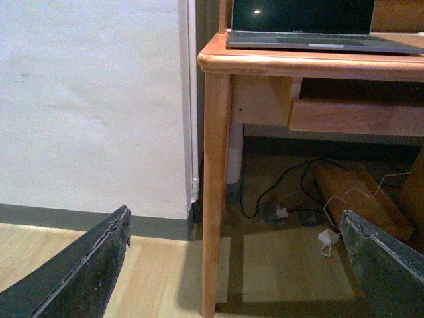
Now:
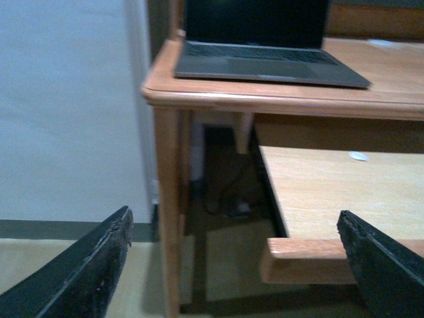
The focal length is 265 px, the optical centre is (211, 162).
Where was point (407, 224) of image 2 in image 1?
out of view
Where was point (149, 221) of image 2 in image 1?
[186, 218]
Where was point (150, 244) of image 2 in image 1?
[186, 242]
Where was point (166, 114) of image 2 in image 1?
[218, 80]
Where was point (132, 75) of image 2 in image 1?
[180, 68]
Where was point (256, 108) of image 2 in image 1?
[306, 71]
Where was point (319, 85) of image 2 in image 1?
[370, 53]
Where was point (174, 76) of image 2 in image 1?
[226, 47]
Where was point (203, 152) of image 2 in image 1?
[241, 153]
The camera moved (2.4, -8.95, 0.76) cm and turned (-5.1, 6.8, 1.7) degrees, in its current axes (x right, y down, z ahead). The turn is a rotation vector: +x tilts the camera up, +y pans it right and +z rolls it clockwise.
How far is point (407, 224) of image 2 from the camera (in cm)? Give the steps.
Same point in image 1: out of view, so can't triangulate
Estimated depth ≈ 28.6 cm
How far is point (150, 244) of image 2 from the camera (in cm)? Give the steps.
Same point in image 1: (186, 242)
Lens distortion: small
With the camera's turn undone = (186, 242) rotated by (5.1, -6.8, -1.7) degrees = (157, 219)
Disparity in y = 219 − 244 = -25 px
Pixels from centre = 219 − 162 = 57 px
Depth = (focal length × move down − pixels from centre × move ahead) / disparity = (265 × (-8.95) − 57 × 0.76) / (-25) = (-2371.75 − 43.32) / (-25) = -2415.07 / (-25) = 96.6 cm
